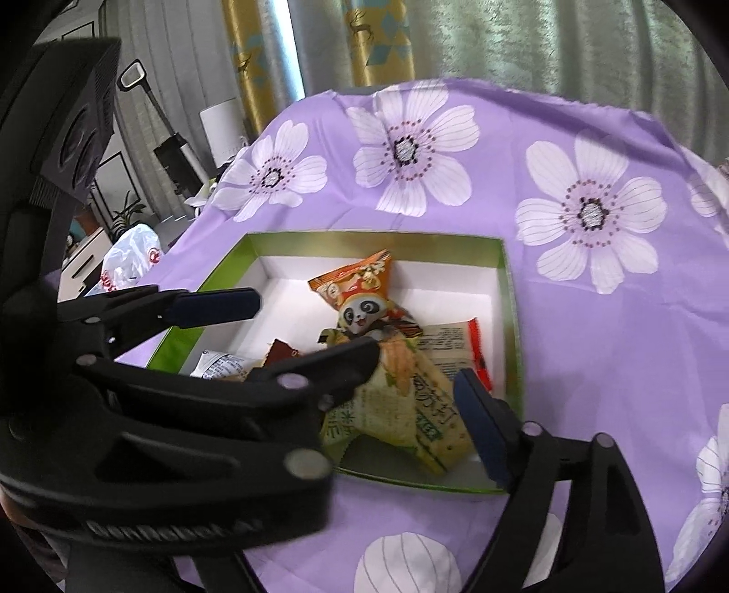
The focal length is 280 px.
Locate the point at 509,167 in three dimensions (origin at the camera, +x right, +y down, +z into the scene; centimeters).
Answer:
(20.1, -18.2, 32.4)

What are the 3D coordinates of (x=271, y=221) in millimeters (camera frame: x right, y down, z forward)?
(-151, -121, 418)

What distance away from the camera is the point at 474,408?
0.092 m

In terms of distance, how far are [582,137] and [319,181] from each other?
1.503 feet

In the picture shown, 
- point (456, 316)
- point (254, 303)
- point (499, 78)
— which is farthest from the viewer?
point (499, 78)

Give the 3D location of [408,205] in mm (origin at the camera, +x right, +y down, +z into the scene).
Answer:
(70, -152, 437)

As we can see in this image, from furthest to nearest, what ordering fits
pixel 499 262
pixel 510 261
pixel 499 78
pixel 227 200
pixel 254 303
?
pixel 499 78, pixel 227 200, pixel 510 261, pixel 499 262, pixel 254 303

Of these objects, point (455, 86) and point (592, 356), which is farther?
point (455, 86)

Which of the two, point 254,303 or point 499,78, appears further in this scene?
point 499,78

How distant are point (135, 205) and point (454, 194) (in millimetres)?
2404

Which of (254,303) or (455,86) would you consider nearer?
(254,303)

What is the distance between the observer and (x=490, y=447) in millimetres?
76

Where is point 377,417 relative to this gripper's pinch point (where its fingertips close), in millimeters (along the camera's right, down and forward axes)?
(5, 27, 11)

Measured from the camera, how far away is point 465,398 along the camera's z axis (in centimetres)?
10.1

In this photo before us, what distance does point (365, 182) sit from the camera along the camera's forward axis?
1.507ft

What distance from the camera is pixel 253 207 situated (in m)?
0.483

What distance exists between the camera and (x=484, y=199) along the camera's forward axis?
36.3 cm

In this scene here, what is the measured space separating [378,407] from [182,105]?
65.93 inches

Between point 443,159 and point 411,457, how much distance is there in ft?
1.266

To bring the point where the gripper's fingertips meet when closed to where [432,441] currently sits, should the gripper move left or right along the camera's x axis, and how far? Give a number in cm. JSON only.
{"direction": "right", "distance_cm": 4.1}

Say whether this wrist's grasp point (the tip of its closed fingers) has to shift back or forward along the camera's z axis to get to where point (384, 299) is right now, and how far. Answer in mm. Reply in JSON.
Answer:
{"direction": "forward", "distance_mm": 91}

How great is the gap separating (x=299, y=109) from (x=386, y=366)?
0.557 metres

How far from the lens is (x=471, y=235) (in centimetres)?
22.7

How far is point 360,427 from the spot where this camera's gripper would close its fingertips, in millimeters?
32

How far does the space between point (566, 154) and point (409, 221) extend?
0.852ft

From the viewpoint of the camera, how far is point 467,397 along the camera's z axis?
3.91 inches

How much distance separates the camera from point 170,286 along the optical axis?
0.360 metres
